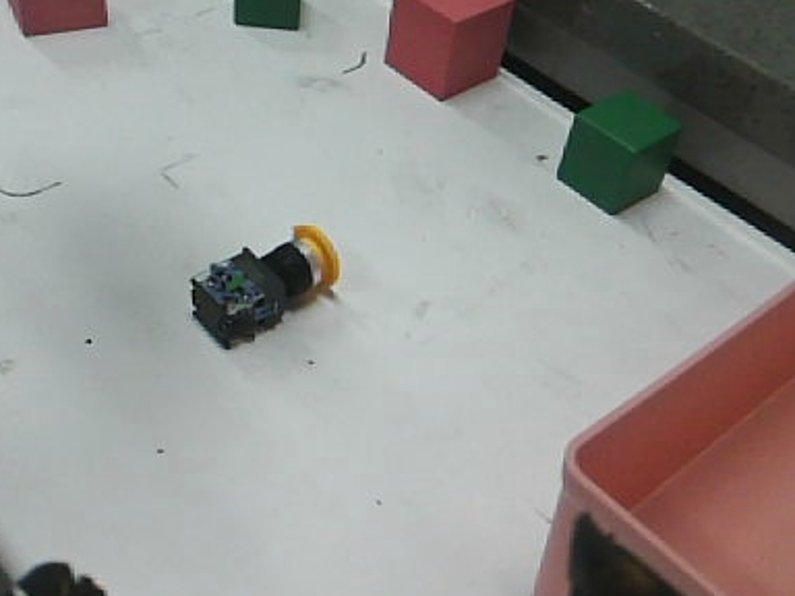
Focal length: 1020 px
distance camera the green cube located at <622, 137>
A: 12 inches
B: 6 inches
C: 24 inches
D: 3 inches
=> C: 24 inches
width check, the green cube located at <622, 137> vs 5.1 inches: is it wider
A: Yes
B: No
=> B: No
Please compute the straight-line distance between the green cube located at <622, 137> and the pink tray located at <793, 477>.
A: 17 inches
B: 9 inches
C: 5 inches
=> B: 9 inches
